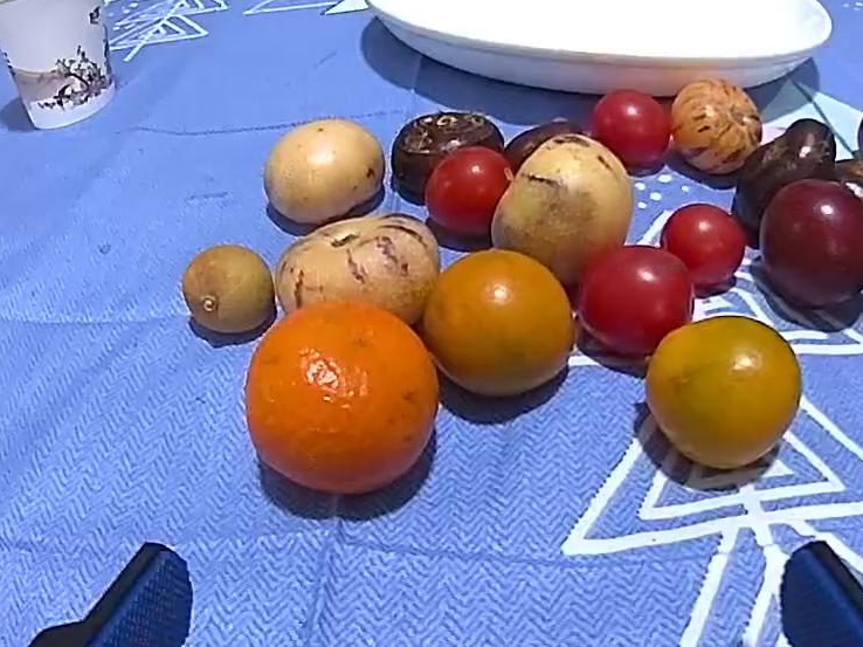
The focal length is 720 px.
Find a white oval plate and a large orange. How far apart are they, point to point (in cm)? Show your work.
White oval plate: at (568, 9), depth: about 39.2 cm
Large orange: at (342, 379), depth: about 15.1 cm
Difference in the image plane: about 22.3 cm
Depth difference = 39.2 - 15.1 = 24.1 cm
Total distance = sqrt(difference in the image plane^2 + depth difference^2) = sqrt(22.3^2 + 24.1^2) = 32.8 cm
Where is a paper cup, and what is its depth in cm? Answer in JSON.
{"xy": [42, 9], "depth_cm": 27.8}
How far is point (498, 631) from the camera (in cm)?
14.3
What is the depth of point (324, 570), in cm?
15.2
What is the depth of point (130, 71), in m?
0.374
